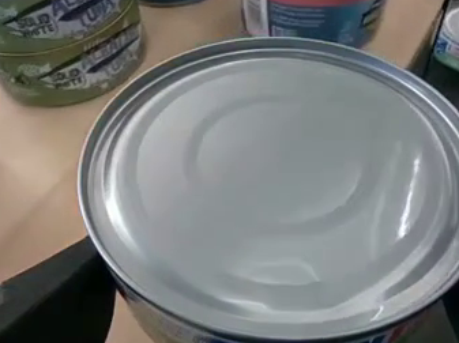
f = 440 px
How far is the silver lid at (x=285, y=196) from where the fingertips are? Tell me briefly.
The separation between the fingertips and the silver lid at (x=285, y=196) measures 2.5 centimetres.

